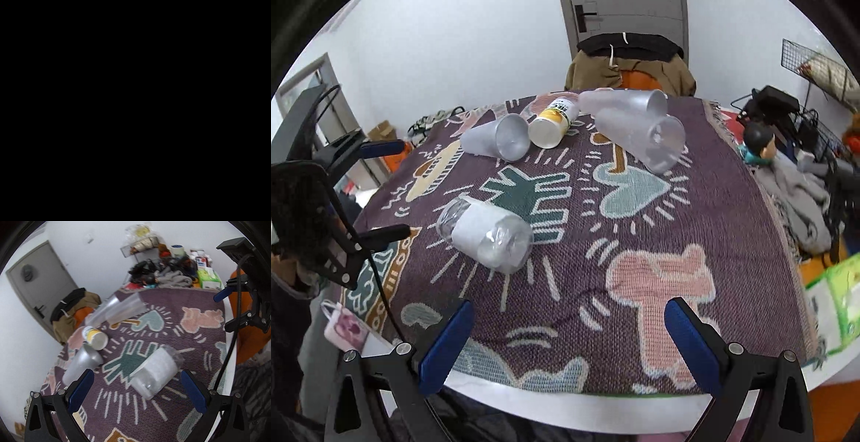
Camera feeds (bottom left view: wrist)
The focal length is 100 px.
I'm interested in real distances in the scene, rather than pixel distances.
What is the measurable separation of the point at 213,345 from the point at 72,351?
1.755 feet

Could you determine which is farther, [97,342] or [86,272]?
[86,272]

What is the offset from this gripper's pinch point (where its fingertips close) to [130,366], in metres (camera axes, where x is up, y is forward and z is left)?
(-0.038, 0.142, 0.016)

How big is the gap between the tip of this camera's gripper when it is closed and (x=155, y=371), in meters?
0.06

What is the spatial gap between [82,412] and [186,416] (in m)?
0.28

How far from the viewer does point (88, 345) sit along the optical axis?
31.7 centimetres

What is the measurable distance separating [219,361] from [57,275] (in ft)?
6.59

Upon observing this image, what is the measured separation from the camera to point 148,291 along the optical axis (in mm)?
477

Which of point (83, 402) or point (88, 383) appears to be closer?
point (88, 383)

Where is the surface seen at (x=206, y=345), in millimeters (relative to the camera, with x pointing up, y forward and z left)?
(-17, 221, -177)

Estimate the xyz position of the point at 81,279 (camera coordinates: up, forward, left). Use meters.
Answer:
(0.910, 1.258, 0.837)

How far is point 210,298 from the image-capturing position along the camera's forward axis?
303 mm

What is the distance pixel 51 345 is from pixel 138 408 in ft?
5.57

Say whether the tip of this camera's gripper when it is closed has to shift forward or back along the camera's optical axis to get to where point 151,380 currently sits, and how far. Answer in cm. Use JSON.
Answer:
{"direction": "forward", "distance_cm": 3.7}

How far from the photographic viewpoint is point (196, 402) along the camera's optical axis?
66 mm

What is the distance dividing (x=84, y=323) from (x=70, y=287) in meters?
1.44

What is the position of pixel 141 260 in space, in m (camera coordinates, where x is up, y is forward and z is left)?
(0.682, 0.730, -0.046)

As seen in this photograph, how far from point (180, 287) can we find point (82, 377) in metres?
0.47

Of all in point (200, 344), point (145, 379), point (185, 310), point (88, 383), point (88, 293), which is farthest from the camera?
point (88, 293)

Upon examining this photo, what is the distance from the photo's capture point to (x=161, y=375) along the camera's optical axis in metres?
0.17

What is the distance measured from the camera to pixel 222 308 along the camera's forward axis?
0.847ft

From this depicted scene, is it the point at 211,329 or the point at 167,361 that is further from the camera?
the point at 211,329

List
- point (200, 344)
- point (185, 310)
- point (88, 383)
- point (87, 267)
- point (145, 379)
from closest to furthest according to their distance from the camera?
point (88, 383) < point (145, 379) < point (200, 344) < point (185, 310) < point (87, 267)

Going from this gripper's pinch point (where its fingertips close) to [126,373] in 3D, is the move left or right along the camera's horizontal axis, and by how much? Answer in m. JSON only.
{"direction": "left", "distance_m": 0.026}

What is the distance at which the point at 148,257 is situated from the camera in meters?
0.68

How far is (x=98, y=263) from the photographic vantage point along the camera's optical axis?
915mm

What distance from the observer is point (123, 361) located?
0.29 metres
